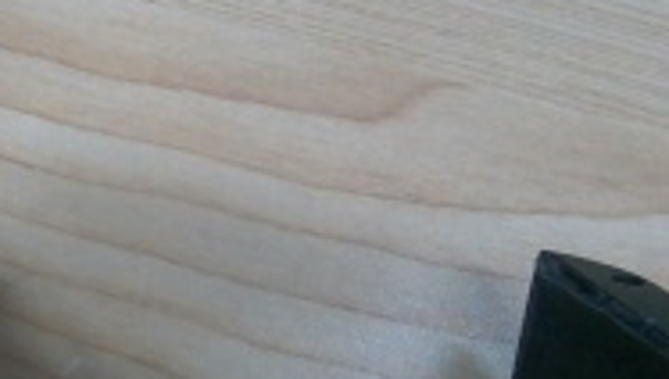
1. How far off is the surface at (613, 23) from whoever took this picture (meters)? Use a full sentence.
The estimated depth of the surface at (613, 23) from the camera is 0.155 meters.
2. For this image, determine the depth of the surface at (141, 194). Use meters. Use a full sentence.
The depth of the surface at (141, 194) is 0.118 meters.
3. What distance separates the surface at (309, 284) from the camera (meters)? Use a full sentence.
Relative to the camera, the surface at (309, 284) sits at a depth of 0.114 meters.
